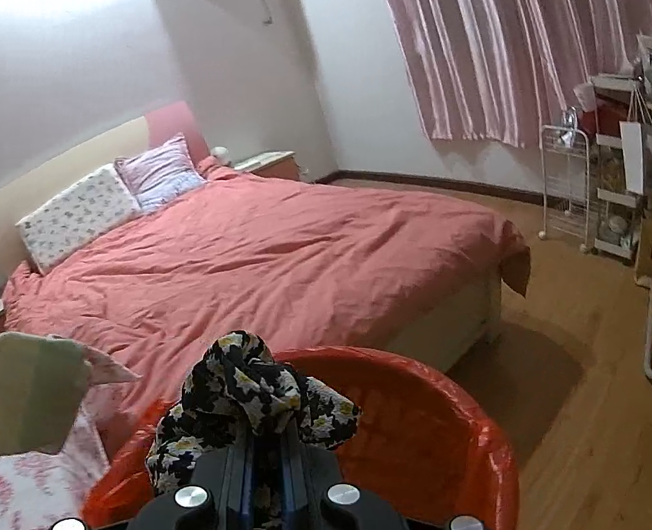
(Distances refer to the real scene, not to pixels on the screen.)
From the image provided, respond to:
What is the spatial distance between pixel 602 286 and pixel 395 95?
6.032ft

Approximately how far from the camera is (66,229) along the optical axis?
5.972ft

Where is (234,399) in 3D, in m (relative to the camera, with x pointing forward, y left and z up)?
(0.106, 0.025, -0.037)

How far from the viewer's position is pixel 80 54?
1898 mm

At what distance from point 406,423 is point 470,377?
94.7 centimetres

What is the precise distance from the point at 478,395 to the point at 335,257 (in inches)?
22.68

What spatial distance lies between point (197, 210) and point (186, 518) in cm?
189.9

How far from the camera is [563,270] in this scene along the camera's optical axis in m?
1.502

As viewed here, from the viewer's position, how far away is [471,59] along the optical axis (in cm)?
198.5

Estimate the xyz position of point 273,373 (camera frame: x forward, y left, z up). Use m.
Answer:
(0.113, 0.015, -0.031)

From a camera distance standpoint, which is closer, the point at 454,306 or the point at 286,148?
the point at 454,306

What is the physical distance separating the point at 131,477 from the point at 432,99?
99.70 inches

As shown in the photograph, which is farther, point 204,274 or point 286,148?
point 286,148

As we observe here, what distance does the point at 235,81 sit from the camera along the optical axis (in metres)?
2.615

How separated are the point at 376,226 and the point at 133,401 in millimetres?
761

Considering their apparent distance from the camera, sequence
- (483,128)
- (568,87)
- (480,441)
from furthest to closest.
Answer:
(483,128), (568,87), (480,441)

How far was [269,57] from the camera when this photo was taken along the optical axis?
2.740 meters

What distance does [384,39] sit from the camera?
7.791 ft

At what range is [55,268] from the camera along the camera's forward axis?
5.563 ft

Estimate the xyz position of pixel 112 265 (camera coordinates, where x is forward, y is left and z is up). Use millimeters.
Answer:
(1489, 872, 20)

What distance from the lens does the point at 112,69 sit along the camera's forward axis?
2056 mm

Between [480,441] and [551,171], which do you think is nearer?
[480,441]

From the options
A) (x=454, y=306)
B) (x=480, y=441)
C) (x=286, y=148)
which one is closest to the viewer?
(x=480, y=441)
